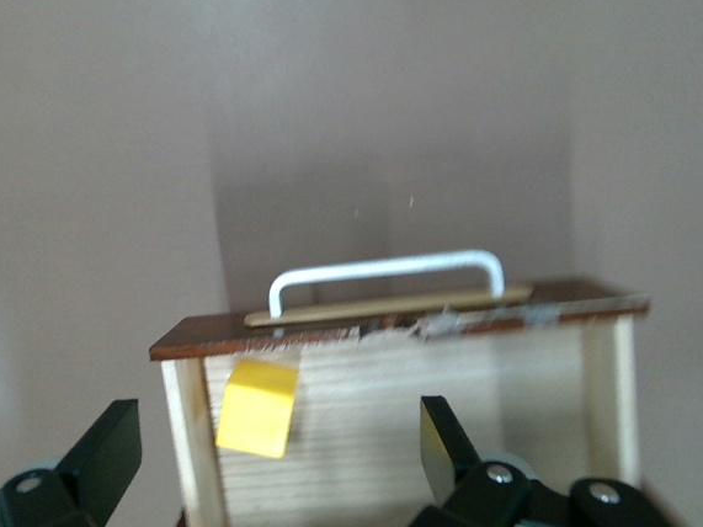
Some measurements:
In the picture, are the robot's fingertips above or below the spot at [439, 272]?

Below.

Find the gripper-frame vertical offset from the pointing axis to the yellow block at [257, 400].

Down 77 millimetres.

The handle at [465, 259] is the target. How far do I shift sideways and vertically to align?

Right 119 millimetres, up 23 millimetres.

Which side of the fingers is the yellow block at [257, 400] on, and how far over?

Left 26 millimetres.

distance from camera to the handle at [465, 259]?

About 329 millimetres.

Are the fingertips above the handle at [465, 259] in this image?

No.

